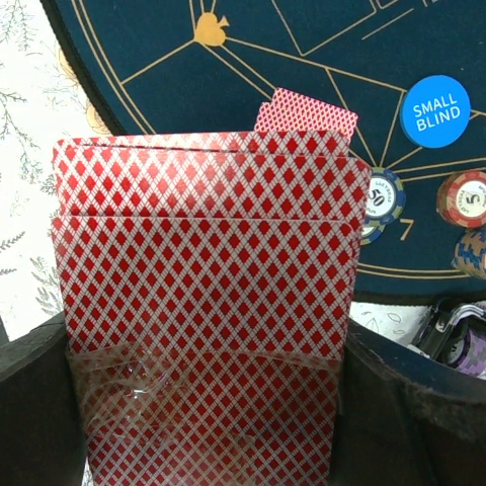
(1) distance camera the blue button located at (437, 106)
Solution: 0.308m
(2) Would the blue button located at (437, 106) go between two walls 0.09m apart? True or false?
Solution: true
